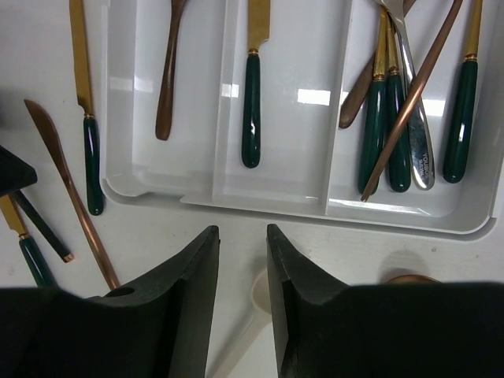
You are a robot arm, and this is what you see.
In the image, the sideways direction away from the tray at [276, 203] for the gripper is left.
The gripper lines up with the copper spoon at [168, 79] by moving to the left.
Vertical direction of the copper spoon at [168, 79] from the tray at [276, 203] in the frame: up
